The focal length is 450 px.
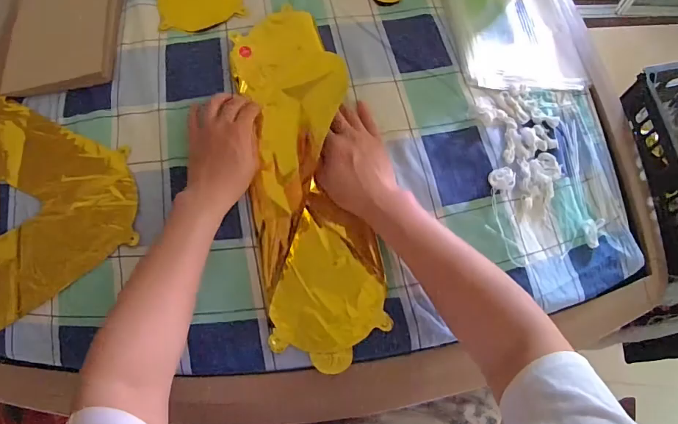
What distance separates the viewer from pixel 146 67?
51.3 centimetres

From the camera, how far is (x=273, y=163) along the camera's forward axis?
49.3 cm

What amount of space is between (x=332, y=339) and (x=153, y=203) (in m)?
0.241

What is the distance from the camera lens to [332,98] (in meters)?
0.510

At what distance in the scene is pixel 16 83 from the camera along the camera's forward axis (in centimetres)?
47.4

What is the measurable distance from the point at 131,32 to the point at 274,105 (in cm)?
23.2

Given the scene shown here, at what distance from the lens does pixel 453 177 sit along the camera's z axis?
514 millimetres

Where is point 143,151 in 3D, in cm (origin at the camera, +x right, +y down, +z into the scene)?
(-22.4, -6.4, 48.3)

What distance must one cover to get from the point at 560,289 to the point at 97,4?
70.9cm

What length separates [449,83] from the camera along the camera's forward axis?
54.7 cm

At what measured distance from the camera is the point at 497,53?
56.3cm

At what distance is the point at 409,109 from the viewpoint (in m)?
0.535

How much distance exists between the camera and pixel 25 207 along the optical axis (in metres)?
0.452

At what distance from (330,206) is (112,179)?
0.251 meters

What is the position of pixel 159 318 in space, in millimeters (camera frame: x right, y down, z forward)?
(-141, 91, 341)

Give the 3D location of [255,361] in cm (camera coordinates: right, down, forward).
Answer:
(-7.9, 15.5, 43.9)

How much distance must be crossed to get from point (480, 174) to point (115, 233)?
0.420m
